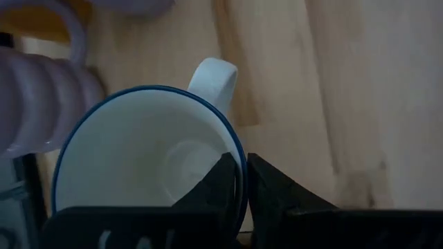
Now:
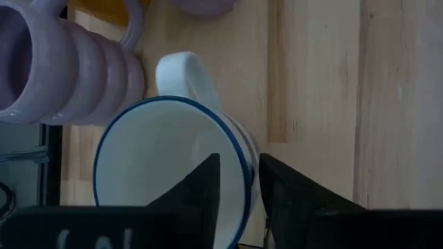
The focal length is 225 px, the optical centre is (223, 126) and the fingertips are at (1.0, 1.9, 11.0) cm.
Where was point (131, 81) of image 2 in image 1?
[88, 97]
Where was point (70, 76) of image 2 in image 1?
[14, 104]
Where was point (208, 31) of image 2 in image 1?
[155, 29]
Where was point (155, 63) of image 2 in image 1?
[110, 73]
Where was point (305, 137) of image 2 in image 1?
[275, 115]
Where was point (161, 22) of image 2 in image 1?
[107, 30]
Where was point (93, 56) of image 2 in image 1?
[36, 78]
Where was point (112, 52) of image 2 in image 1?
[60, 71]
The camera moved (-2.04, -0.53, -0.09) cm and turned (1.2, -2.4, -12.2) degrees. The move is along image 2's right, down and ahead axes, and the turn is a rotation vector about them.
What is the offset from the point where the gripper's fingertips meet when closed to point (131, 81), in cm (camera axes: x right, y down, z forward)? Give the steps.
In image 1: (88, 97)
Lens distortion: small
Without the rotation = (88, 97) rotated by (-1.2, 2.4, 12.2) degrees = (109, 76)
Shift in x = 109 − 131 = -22 px
Pixels from centre = 109 − 223 = -114 px
Depth = (focal length × move right − pixels from centre × move ahead) / shift = (225 × (-2.04) − (-114) × (-0.09)) / (-22) = (-459 − 10.26) / (-22) = -469.26 / (-22) = 21.3 cm
Right of the camera = (x − centre x) × depth / focal length = (131 − 223) × 21.3 / 225 = -8.7 cm
Down from the camera = (y − centre y) × depth / focal length = (81 − 126) × 21.3 / 225 = -4.3 cm
Offset = (right, down, depth) − fingertips = (-8.7, -4.3, 21.3) − (1.0, 1.9, 11.0) = (-9.7, -6.2, 10.3) cm
Would closing now pinch that exact spot? no
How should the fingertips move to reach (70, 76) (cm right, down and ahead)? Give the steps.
In image 1: (14, 104)
Lens distortion: small
Without the rotation = (14, 104) rotated by (-1.2, 2.4, 12.2) degrees = (40, 68)
Shift in x = 40 − 70 = -30 px
Pixels from centre = 40 − 223 = -183 px
Depth = (focal length × move right − pixels from centre × move ahead) / shift = (225 × (-2.04) − (-183) × (-0.09)) / (-30) = (-459 − 16.47) / (-30) = -475.47 / (-30) = 15.8 cm
Right of the camera ≈ -10.9 cm
Down from the camera ≈ -3.6 cm
Offset = (right, down, depth) − fingertips = (-10.9, -3.6, 15.8) − (1.0, 1.9, 11.0) = (-11.9, -5.5, 4.8) cm
Would closing now pinch that exact spot? no
